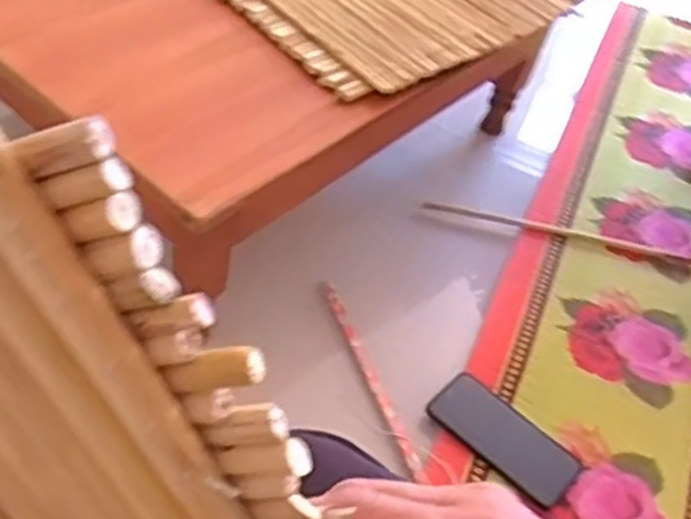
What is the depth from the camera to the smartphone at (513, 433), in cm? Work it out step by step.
Edges: (441, 390), (568, 492)
Real span across the line of sight ≈ 17.5 cm
Span in pixels = √((568 − 441)² + (492 − 390)²) = 163 px
Focal length ≈ 820 px
Depth = focal length × real span / span in pixels = 820 × 17.5 / 163 = 88.0 cm
